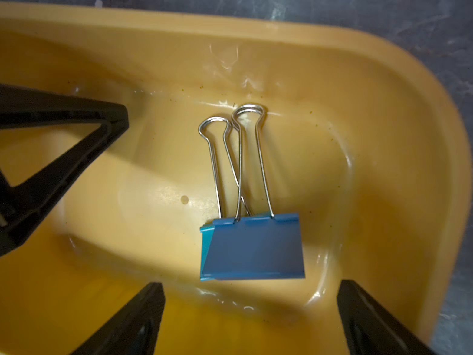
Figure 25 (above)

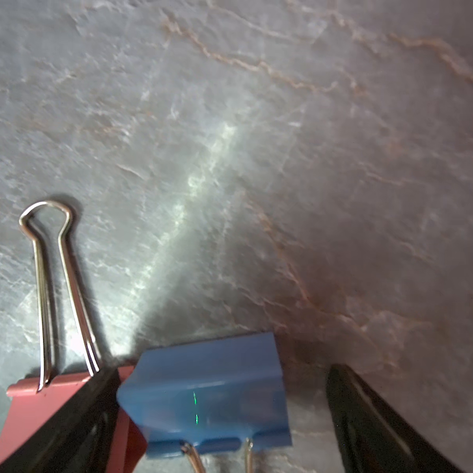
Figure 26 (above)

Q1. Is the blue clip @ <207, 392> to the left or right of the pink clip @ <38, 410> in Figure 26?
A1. right

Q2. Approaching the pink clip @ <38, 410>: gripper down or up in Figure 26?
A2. down

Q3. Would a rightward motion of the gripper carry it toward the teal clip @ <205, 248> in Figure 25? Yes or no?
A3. no

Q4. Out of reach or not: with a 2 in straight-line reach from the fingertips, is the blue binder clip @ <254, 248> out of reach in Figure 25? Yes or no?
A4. no

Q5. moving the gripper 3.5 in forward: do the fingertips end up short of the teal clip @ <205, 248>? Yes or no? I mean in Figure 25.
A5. no

